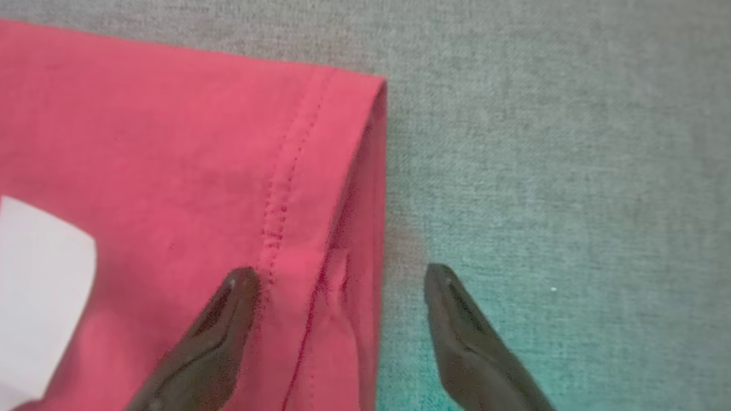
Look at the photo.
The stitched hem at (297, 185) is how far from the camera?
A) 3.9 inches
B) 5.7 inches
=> A)
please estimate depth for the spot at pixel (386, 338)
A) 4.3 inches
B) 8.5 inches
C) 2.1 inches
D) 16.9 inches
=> A)
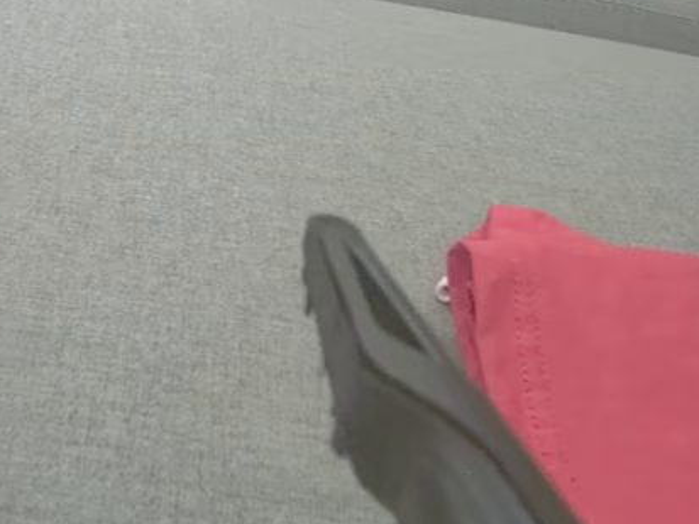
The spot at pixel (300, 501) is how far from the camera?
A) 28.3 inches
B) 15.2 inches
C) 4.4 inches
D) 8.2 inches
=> D)
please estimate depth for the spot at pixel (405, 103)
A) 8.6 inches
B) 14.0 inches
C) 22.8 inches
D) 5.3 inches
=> B)
